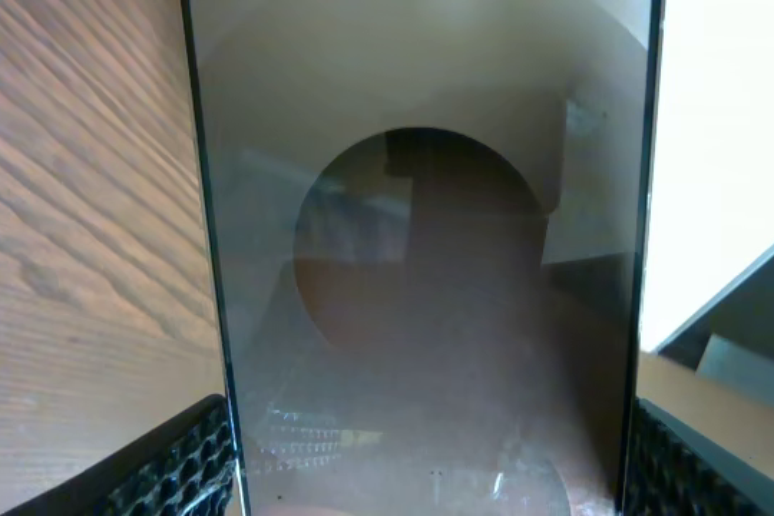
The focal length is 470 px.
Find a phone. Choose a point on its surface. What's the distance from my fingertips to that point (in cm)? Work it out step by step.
Where the fingertips would meet: at (427, 423), depth ~ 9.5 cm
Phone: at (423, 128), depth ~ 8.1 cm
Forward = object depth - fingertip depth = 8.1 - 9.5 = -1.4 cm
Right of the fingertips ~ -0.1 cm
Down from the fingertips ~ -5.6 cm
Distance = sqrt(forward**2 + right**2 + down**2) = sqrt((-1.4)**2 + (-0.1)**2 + (-5.6)**2) = 5.8 cm
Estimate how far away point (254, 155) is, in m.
0.08
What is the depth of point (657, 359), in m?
0.92
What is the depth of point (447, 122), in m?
0.08
